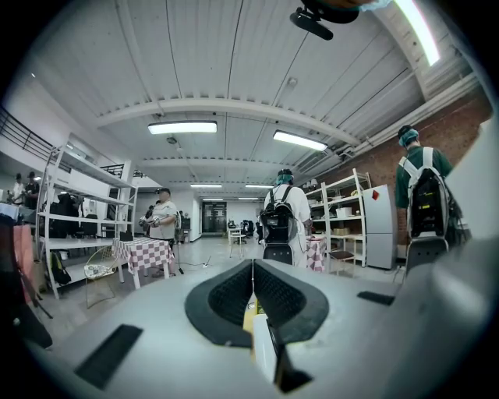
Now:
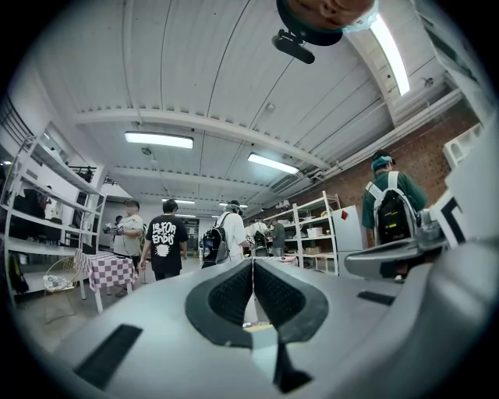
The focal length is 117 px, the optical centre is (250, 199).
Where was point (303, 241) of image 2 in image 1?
[332, 222]
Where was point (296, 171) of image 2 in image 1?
[324, 147]
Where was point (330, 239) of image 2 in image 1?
[359, 220]
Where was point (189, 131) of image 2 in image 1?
[211, 115]
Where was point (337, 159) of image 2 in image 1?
[367, 134]
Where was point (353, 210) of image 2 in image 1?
[384, 189]
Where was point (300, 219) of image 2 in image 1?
[329, 199]
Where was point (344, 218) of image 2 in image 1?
[375, 198]
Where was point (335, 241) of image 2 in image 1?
[365, 222]
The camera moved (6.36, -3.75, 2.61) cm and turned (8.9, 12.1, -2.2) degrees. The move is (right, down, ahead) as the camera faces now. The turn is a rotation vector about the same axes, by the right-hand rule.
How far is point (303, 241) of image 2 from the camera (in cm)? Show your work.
In image 1: (332, 222)
Lens distortion: too large to triangulate
Depth by eye ≈ 345.1 cm
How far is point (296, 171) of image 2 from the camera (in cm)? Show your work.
In image 1: (324, 147)
Lens distortion: too large to triangulate
Depth by eye ≈ 250.7 cm
